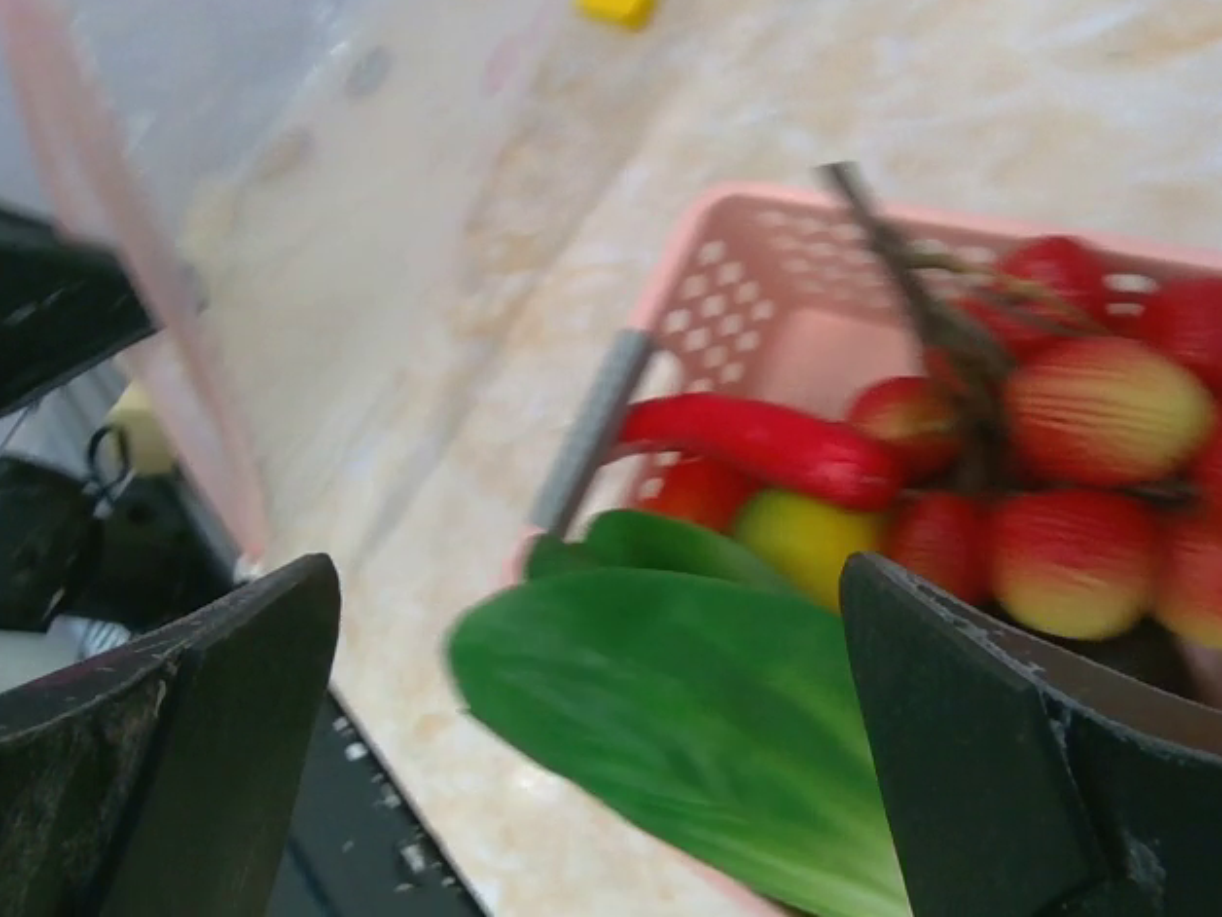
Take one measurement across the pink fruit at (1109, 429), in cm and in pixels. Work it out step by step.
Physical size ≈ 3.5 cm
Edges: (1109, 337), (1109, 485)
Size in pixels = 485 − 337 = 148 px
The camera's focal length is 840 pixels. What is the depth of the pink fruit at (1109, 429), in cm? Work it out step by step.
Distance = focal length × physical size ÷ size in pixels = 840 × 3.5 ÷ 148 = 19.9 cm
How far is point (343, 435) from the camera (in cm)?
49.8
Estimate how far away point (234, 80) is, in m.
0.683
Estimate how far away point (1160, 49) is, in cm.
32.7
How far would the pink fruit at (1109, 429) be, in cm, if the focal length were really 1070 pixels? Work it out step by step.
Distance = focal length × physical size ÷ size in pixels = 1070 × 3.5 ÷ 148 = 25.3 cm
